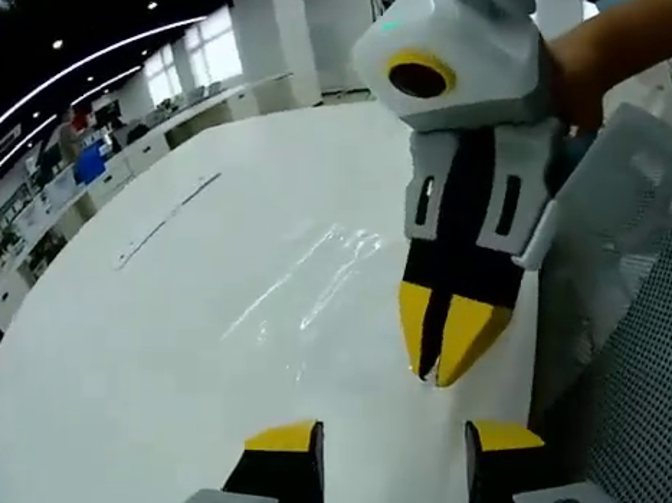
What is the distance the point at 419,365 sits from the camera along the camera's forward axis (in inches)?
5.47

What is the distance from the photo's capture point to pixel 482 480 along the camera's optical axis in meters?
0.056

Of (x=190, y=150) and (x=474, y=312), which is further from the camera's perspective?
(x=190, y=150)

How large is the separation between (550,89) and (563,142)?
25 mm

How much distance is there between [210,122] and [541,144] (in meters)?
3.369

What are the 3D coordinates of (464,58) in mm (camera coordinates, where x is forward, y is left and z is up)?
(84, -40, 69)

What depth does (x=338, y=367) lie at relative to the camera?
0.211 m

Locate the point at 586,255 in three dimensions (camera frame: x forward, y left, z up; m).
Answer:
(0.183, -0.197, 0.002)

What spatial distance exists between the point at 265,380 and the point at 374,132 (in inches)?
20.23

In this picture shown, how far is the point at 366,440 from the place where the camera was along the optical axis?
6.47 inches

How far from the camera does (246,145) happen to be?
0.735m

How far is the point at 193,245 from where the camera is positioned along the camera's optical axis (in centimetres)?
40.5

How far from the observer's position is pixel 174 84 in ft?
15.213

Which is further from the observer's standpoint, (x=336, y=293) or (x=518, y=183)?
(x=336, y=293)

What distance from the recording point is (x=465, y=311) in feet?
0.392

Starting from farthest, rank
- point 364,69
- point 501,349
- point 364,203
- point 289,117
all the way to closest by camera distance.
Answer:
1. point 289,117
2. point 364,203
3. point 501,349
4. point 364,69

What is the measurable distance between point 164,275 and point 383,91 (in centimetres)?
36.9

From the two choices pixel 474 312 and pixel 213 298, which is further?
pixel 213 298

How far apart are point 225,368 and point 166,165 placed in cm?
91.0

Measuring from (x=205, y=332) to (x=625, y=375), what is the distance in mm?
336

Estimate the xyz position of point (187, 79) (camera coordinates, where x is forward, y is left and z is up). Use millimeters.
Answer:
(4648, 2966, 3288)

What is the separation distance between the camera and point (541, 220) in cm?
10.0

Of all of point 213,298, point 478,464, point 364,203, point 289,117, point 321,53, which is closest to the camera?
point 478,464
